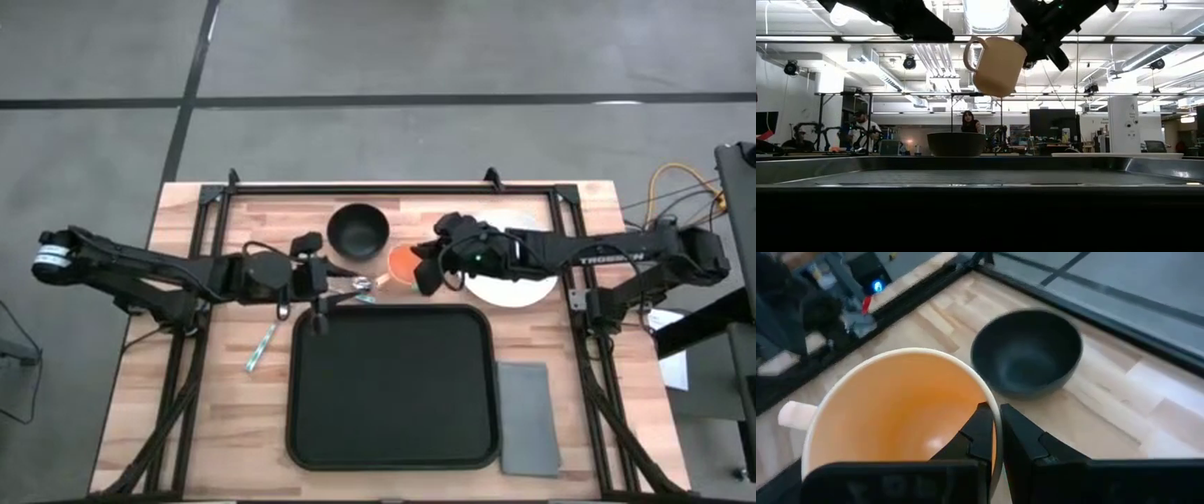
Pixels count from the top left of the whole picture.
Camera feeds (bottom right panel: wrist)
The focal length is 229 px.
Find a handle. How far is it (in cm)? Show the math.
Position in the image: (795, 414)
Edges: (793, 428), (799, 402)
Apparent size = sqrt((799 - 793)**2 + (428 - 402)**2) = 27 px
Actual size ~ 1.3 cm
Distance = focal length * actual size / apparent size = 229 * 1.3 / 27 = 11.0 cm
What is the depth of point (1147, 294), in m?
1.565
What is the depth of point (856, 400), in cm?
11.3
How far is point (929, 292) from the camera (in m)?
0.573
